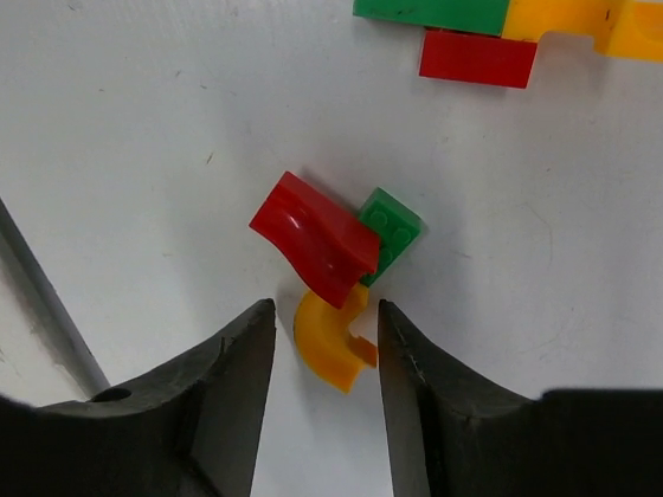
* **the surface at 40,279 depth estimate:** 6.7 inches
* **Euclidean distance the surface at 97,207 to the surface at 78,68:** 1.7 inches
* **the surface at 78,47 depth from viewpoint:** 5.0 inches
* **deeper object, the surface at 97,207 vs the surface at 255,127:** the surface at 97,207
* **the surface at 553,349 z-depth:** 5.9 inches
